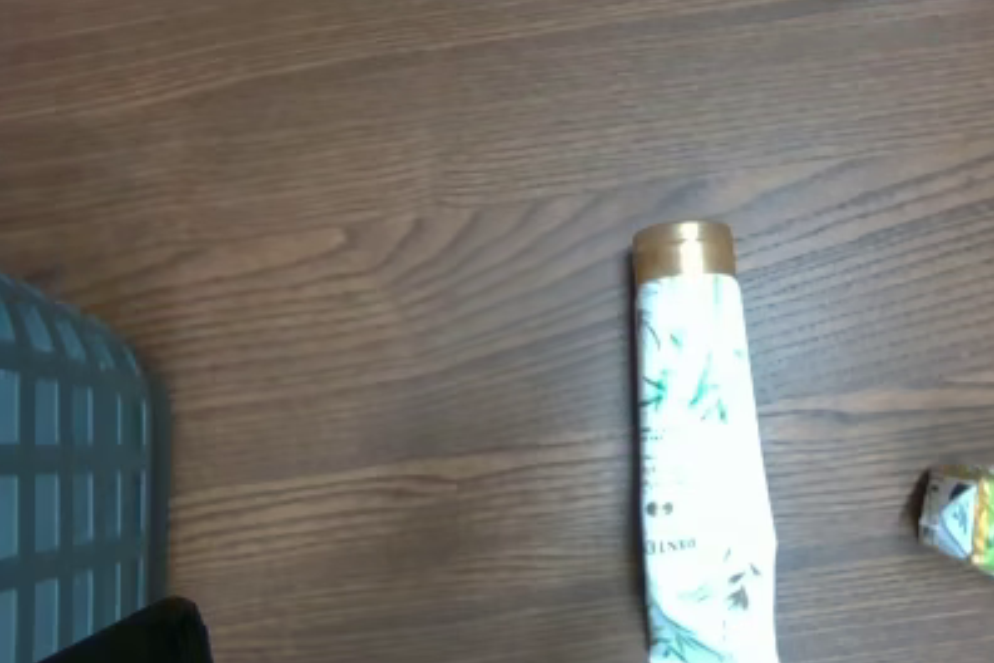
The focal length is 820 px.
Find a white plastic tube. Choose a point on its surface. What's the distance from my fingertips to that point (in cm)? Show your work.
Where the fingertips would meet: pixel (613, 646), depth ≈ 9.5 cm
White plastic tube: pixel (704, 483), depth ≈ 35.6 cm
Forward = object depth - fingertip depth = 35.6 - 9.5 = 26.1 cm
Right of the fingertips ≈ 3.7 cm
Down from the fingertips ≈ 2.1 cm
Total distance = √(forward² + right² + down²) = √(26.1² + 3.7² + 2.1²) = 26.4 cm
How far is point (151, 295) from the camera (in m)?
0.404
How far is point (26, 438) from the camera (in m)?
0.268
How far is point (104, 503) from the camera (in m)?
0.322
